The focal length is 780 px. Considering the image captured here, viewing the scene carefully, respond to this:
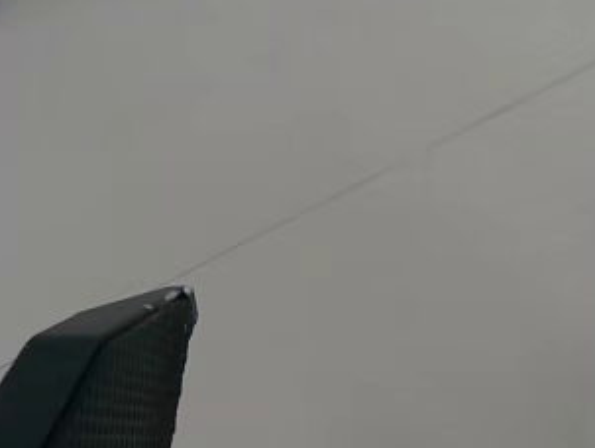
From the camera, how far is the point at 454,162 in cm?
29.7

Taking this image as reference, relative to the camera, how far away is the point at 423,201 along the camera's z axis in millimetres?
284

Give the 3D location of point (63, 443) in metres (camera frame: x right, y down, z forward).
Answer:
(-0.020, 0.019, 0.067)

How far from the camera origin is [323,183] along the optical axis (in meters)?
0.30

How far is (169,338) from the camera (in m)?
0.10

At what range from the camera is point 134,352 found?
84mm

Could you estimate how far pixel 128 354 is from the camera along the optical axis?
8.2 centimetres

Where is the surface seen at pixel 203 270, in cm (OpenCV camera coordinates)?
(-3.3, 1.6, 27.3)

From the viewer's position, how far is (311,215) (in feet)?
0.94

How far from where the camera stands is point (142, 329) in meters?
0.09

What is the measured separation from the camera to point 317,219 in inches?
11.24
